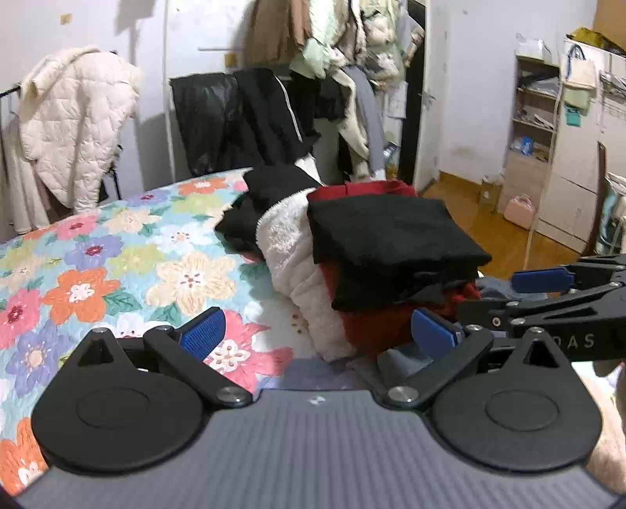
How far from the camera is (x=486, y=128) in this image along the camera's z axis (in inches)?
83.26

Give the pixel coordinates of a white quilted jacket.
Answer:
[74, 125]

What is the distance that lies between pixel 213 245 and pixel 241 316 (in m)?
0.16

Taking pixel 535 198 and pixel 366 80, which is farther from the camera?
pixel 535 198

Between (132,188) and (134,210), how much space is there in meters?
0.72

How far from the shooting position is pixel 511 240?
1891 millimetres

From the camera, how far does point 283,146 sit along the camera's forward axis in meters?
1.18

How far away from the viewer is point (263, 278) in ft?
1.18

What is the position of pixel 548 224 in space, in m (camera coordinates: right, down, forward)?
(1.938, -0.179, 1.859)

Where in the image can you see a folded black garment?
(391, 243)

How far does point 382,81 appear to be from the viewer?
147.7 cm

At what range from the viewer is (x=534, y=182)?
187.1 cm

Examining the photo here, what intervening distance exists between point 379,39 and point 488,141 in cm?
149.6

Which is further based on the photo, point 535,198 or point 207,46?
point 535,198

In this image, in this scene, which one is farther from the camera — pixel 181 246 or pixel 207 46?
pixel 207 46

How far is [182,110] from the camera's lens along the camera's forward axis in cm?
94.4

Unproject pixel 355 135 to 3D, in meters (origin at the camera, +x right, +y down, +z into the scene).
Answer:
(0.202, -0.549, 1.378)

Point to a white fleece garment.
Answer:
(297, 266)

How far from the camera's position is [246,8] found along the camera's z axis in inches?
43.00

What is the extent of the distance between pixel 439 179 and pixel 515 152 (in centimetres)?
96.5

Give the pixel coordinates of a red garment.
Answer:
[372,325]

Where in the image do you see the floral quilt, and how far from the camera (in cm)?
[117,266], 35.5 cm
